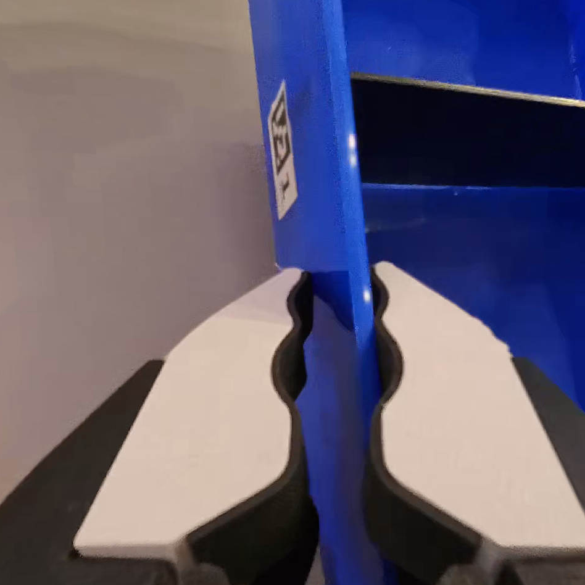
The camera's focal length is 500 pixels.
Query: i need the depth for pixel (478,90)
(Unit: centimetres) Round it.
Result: 14 centimetres
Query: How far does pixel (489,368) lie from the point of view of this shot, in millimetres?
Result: 87 millimetres
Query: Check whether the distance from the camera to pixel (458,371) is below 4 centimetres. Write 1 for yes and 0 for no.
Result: 0
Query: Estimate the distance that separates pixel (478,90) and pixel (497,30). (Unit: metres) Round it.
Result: 0.13 metres
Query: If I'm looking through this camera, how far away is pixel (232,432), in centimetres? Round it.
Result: 8 centimetres
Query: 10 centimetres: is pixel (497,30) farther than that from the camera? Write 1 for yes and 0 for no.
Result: 1
